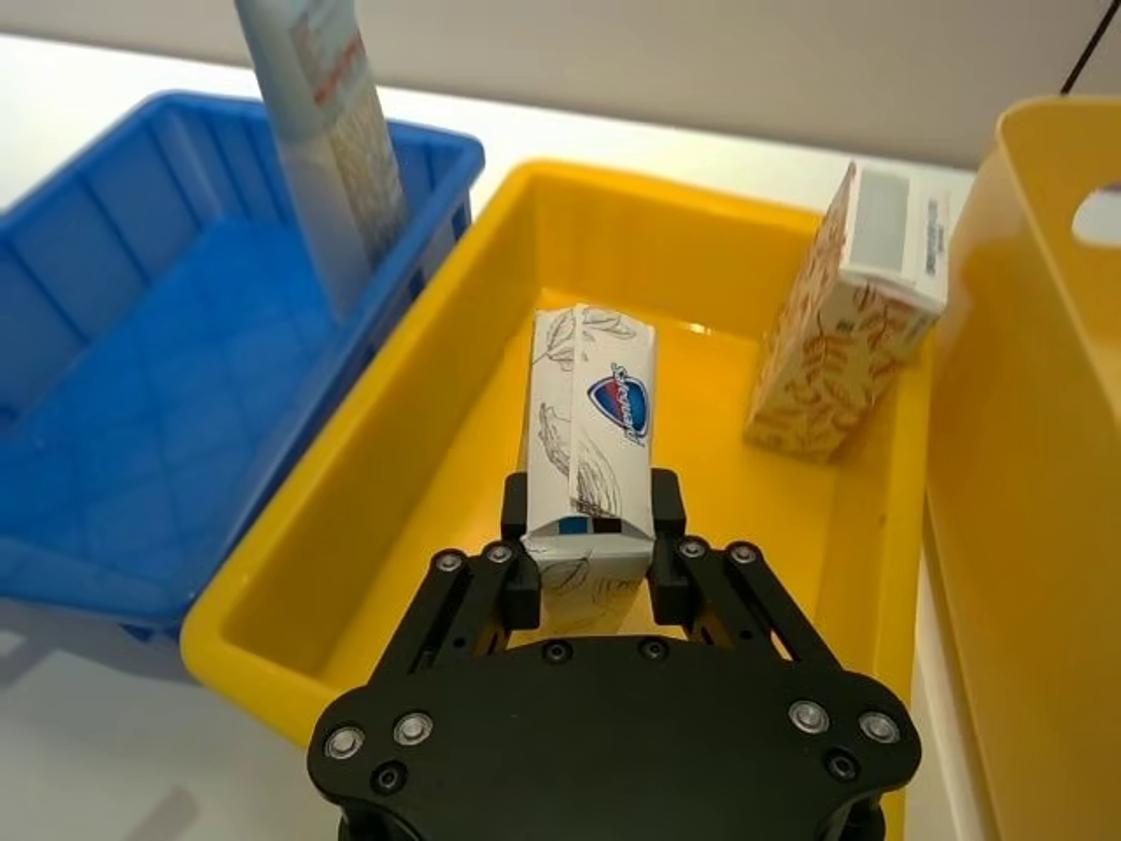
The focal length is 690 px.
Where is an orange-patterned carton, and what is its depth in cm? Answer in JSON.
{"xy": [845, 325], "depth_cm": 21.7}
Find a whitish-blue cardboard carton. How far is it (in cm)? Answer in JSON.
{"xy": [592, 449], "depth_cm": 15.1}
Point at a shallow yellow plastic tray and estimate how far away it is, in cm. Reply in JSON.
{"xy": [331, 558], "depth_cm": 21.3}
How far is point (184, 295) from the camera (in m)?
0.33
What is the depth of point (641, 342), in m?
0.16
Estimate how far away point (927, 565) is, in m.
0.25
